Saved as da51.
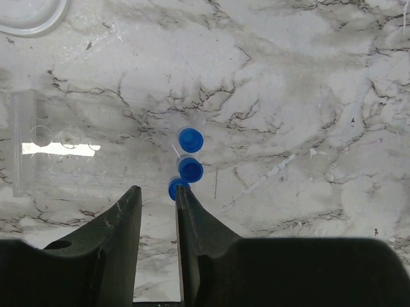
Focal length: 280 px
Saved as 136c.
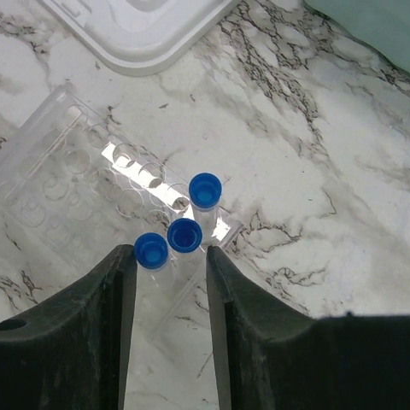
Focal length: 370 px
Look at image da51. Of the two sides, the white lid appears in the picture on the left.
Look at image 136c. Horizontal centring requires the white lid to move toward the right.
